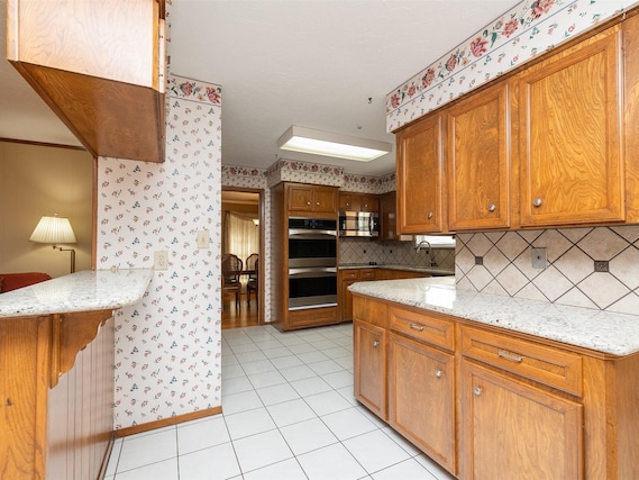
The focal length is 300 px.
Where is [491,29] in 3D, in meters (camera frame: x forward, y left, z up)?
(1.62, -0.93, 1.14)

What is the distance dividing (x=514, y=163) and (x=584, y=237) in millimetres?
496

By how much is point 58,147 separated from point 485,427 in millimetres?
5018

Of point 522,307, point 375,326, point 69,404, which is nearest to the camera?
point 69,404

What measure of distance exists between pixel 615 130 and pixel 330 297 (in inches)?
142

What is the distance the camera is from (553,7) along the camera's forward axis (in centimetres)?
136

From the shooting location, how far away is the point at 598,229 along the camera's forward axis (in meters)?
1.43

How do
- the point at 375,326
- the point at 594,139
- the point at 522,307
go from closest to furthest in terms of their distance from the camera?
1. the point at 594,139
2. the point at 522,307
3. the point at 375,326

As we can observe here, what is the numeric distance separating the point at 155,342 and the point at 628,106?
2.70 m

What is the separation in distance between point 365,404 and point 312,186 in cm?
291

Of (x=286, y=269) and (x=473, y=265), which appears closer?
(x=473, y=265)

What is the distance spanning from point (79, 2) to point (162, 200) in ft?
3.93

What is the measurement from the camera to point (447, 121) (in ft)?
6.11

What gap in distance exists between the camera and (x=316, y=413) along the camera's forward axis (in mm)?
2136

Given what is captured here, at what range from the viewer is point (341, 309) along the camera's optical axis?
448 centimetres

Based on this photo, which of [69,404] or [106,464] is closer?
[69,404]

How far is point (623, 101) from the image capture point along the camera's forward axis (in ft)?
3.76

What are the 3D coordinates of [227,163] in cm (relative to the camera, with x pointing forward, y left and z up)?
(428, 134, 111)

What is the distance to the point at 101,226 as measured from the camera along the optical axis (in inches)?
73.0

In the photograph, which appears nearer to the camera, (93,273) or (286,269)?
(93,273)

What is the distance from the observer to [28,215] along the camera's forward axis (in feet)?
11.5

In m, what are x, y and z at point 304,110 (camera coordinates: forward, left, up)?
(2.64, 0.13, 1.15)

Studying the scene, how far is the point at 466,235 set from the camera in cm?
212
